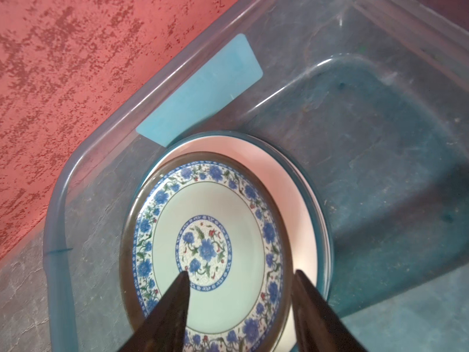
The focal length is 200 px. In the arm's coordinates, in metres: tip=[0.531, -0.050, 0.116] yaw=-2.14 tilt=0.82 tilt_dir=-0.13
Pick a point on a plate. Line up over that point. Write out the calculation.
Plate: at (209, 228)
Spot straight below the gripper: (263, 266)
Gap right in the picture ~ -0.045 m
Gap up in the picture ~ 0.024 m
Picture right, in the arm's axes = (cos(yaw), sin(yaw)) = (cos(-2.14), sin(-2.14)) = (-0.539, -0.842)
Picture up, in the arm's axes = (-sin(yaw), cos(yaw)) = (0.842, -0.539)
Move = gap right * picture right + gap up * picture up = -0.045 * (-0.539, -0.842) + 0.024 * (0.842, -0.539) = (0.044, 0.025) m
New position = tip + move = (0.531, -0.050) + (0.044, 0.025) = (0.575, -0.025) m
Length of the move = sqrt(0.044**2 + 0.025**2) = 0.051 m
Lined up to begin with (within 0.02 m)? 0.051 >= 0.02, so no
